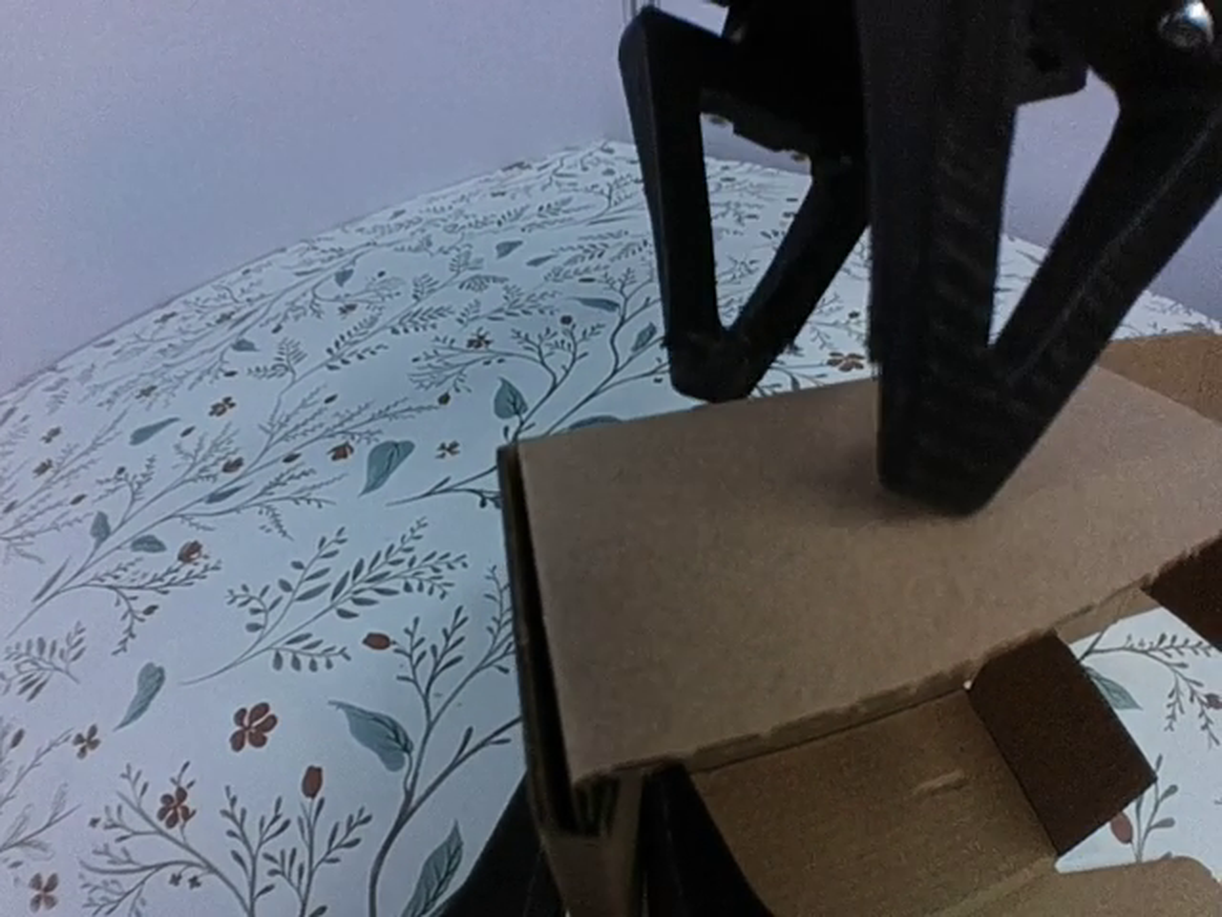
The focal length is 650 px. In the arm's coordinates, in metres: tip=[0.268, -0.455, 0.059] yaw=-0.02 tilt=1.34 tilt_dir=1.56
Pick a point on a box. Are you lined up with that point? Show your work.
Box: pixel (808, 663)
Where the gripper would land if it went straight down: (608, 786)
Gap right in the image ≈ 0.021 m
Gap up in the image ≈ -0.010 m, ignoring height (the point only appears above the landing spot because of the viewpoint)
Image right, in the arm's axes = (cos(yaw), sin(yaw)) = (cos(-0.02), sin(-0.02)) = (1.000, -0.020)
Image up, in the arm's axes = (-sin(yaw), cos(yaw)) = (0.020, 1.000)
Move = gap right × image right + gap up × image up = 0.021 × (1.000, -0.020) + (-0.010) × (0.020, 1.000) = (0.021, -0.010) m
Goal = tip + move = (0.268, -0.455) + (0.021, -0.010) = (0.289, -0.465) m
Length of the move = √(0.021² + (-0.010)²) = 0.023 m
Lined up (within 0.02 m)? 0.023 ≥ 0.02, so no
